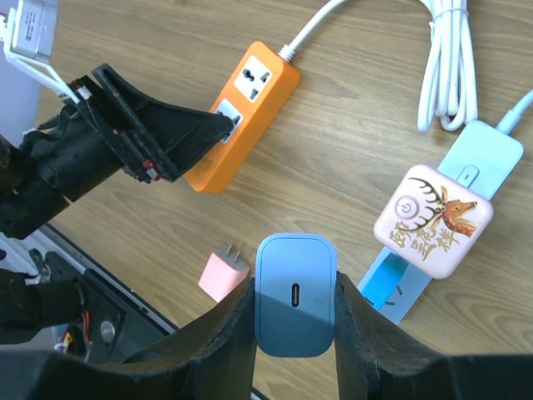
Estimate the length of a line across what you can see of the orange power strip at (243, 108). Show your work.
True size ≈ 15.7 cm
Opposite edges: (191, 184), (280, 57)
Apparent size = sqrt((280 - 191)^2 + (184 - 57)^2) = 155 px
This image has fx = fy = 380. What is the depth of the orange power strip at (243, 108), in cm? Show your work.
Distance = focal length * true size / apparent size = 380 * 15.7 / 155 = 38.5 cm
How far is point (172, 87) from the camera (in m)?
0.458
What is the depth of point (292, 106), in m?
0.376
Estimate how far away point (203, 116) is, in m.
0.339
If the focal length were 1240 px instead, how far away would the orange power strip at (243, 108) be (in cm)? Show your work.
Distance = focal length * true size / apparent size = 1240 * 15.7 / 155 = 125.6 cm
